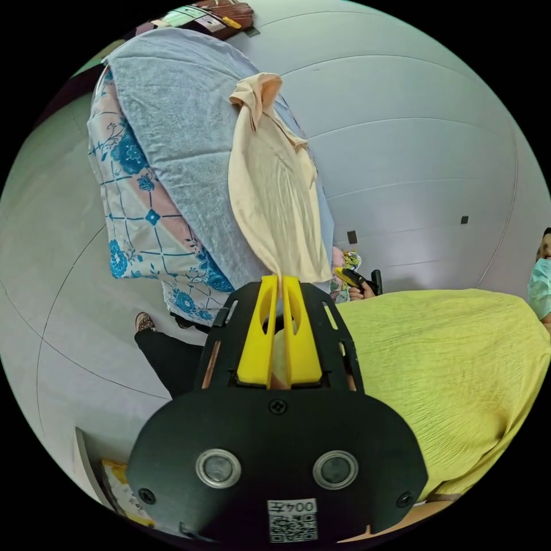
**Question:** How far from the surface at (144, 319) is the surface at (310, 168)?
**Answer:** In the real scene, the surface at (310, 168) and the surface at (144, 319) are separated by 69.0 inches, point to point.

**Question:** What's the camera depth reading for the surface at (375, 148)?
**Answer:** The camera sees the surface at (375, 148) at a depth of 43.1 inches.

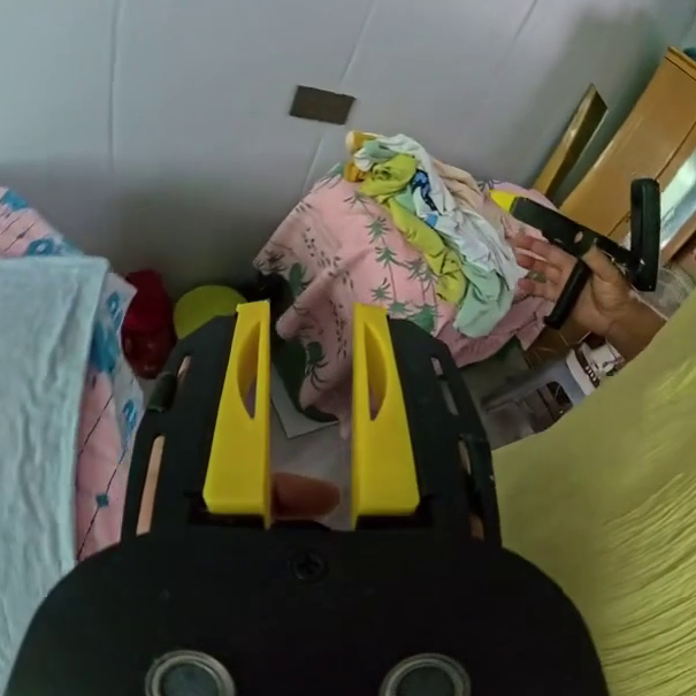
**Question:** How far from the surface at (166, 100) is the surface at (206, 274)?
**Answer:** In the real scene, the surface at (206, 274) and the surface at (166, 100) are separated by 30.3 inches, point to point.

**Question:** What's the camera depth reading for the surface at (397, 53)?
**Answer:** The camera sees the surface at (397, 53) at a depth of 32.2 inches.

